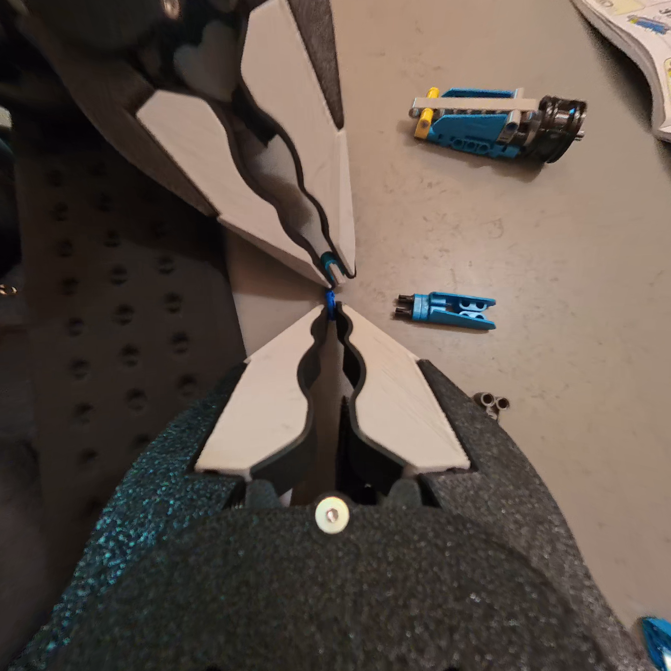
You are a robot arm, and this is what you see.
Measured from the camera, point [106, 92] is 9.7 centimeters away.
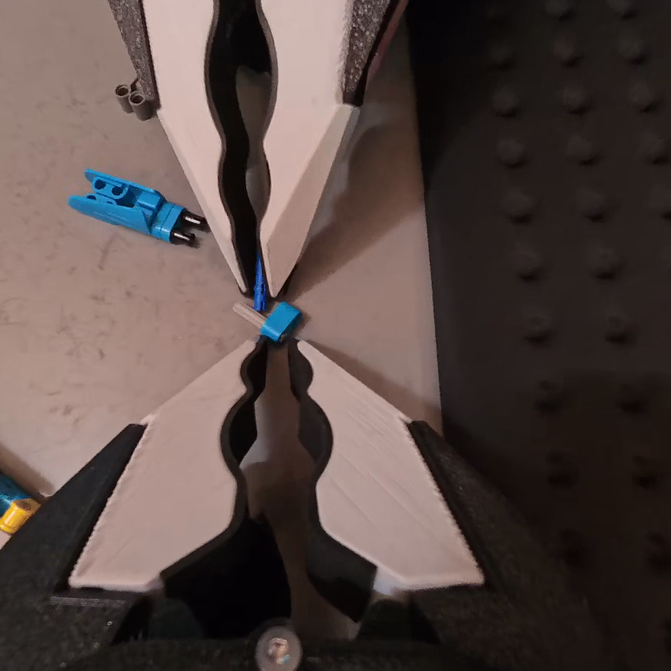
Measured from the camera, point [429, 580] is 6.2 centimeters away.
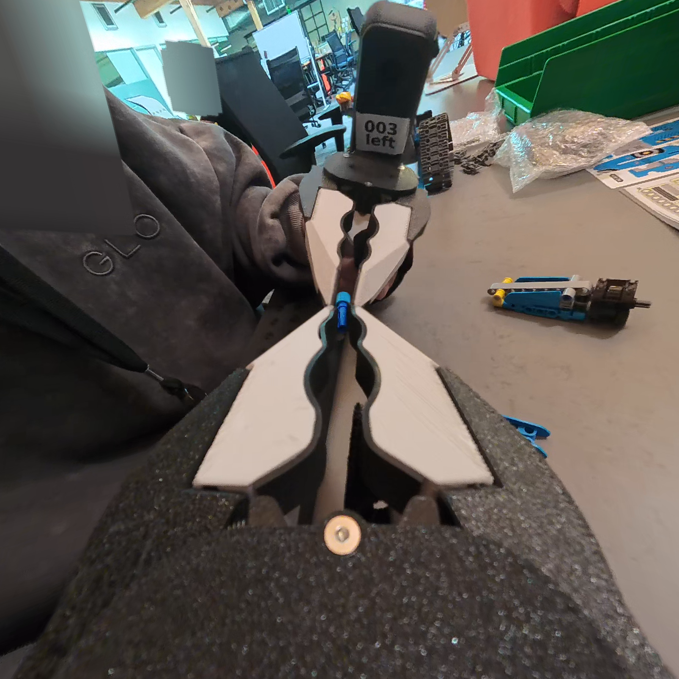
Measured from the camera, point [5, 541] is 17.9 centimeters away.
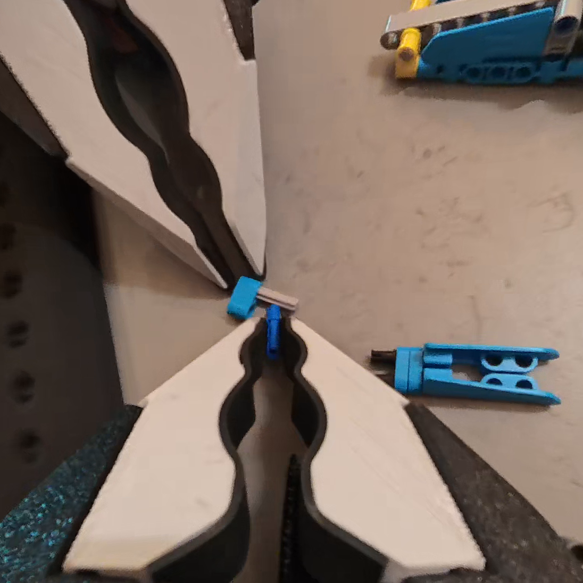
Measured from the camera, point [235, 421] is 9.6 centimeters away.
